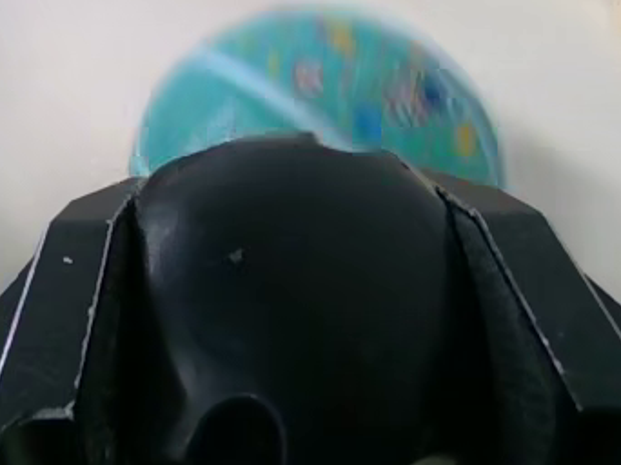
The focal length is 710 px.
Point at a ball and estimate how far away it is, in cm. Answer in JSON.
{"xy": [316, 95], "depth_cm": 29.1}
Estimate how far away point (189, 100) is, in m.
0.323
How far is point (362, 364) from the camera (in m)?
0.063
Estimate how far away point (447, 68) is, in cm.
31.6
